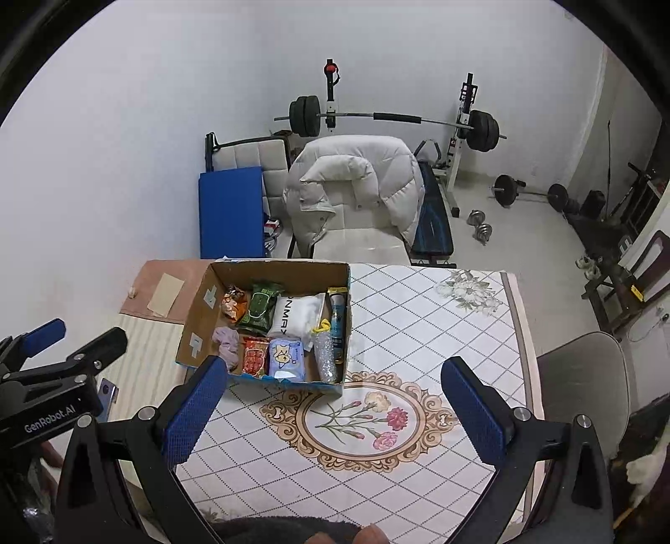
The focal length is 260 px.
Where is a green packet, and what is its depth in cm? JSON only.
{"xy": [256, 320], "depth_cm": 52.2}
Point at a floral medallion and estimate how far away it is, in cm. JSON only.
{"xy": [382, 422], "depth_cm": 42.8}
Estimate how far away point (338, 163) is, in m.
0.87
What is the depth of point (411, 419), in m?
0.42
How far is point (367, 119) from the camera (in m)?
1.66
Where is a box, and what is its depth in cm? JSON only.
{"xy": [196, 306], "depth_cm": 49.1}
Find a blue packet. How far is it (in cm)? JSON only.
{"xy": [287, 355], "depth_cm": 47.1}
